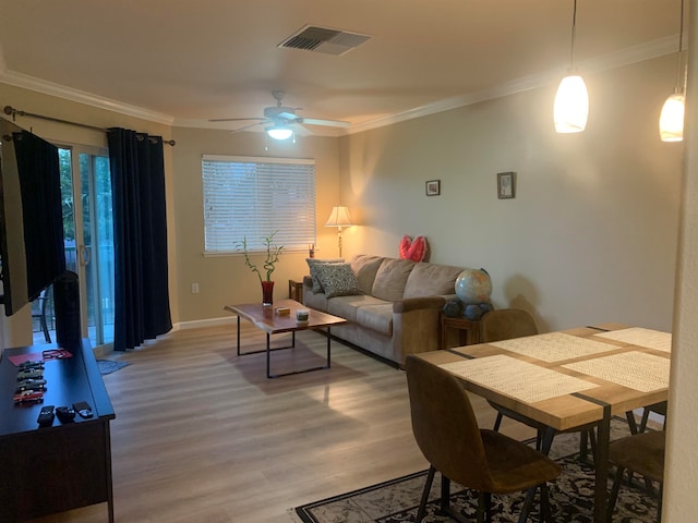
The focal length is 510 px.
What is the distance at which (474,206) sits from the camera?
4832 mm

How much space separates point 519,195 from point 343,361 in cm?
218

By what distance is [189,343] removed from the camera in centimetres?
543

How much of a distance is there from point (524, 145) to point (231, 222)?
11.9 ft

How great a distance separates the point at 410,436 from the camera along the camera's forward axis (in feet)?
10.6

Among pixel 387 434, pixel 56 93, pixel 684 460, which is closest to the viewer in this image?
pixel 684 460

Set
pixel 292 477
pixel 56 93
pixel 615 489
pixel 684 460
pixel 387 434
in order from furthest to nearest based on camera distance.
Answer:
pixel 56 93
pixel 387 434
pixel 292 477
pixel 615 489
pixel 684 460

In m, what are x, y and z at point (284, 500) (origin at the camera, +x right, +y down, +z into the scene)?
(-0.32, 1.18, 2.53)

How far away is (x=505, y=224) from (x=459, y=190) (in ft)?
2.25

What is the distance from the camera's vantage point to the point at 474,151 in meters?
4.79

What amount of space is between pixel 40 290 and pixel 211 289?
3.44 metres

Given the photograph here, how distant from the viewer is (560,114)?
215 centimetres

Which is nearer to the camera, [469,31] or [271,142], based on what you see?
[469,31]

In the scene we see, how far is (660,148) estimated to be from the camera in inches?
130

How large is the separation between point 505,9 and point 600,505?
7.86ft

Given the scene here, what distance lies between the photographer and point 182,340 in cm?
557

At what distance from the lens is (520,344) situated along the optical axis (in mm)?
2504

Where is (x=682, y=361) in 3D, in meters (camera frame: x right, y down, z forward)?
(0.42, 0.12, 0.64)

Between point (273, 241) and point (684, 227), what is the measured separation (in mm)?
6159

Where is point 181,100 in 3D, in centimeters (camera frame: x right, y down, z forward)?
(-160, -153, 490)

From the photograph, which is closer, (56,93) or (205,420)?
(205,420)

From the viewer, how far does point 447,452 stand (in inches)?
73.4

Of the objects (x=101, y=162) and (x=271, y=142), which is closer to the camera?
(x=101, y=162)
